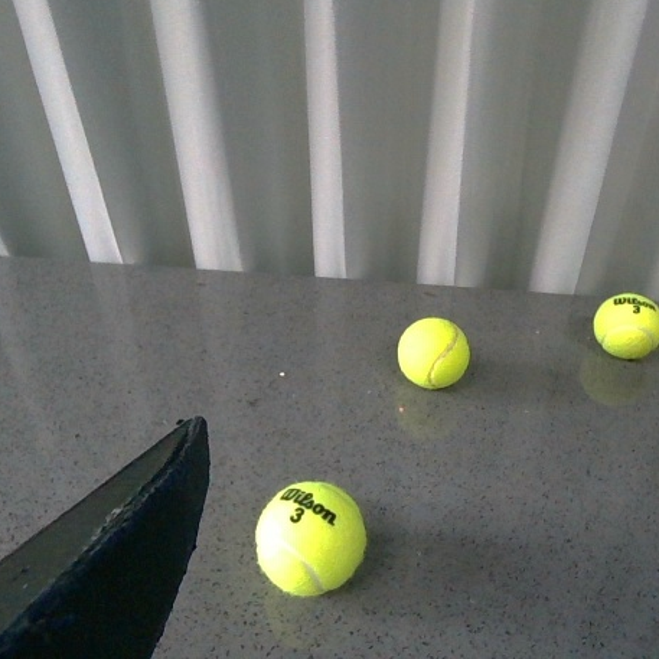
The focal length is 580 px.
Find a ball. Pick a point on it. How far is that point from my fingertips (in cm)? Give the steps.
Where the fingertips would meet: at (437, 442), depth ≈ 10.2 cm
Ball: at (309, 528), depth ≈ 33.7 cm
Ahead = object depth - fingertip depth = 33.7 - 10.2 = 23.5 cm
Right of the fingertips ≈ -5.5 cm
Down from the fingertips ≈ 10.0 cm
Distance = √(ahead² + right² + down²) = √(23.5² + (-5.5)² + 10.0²) = 26.1 cm
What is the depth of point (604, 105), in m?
0.595
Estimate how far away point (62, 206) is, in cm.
72.7
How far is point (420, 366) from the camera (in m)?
0.520
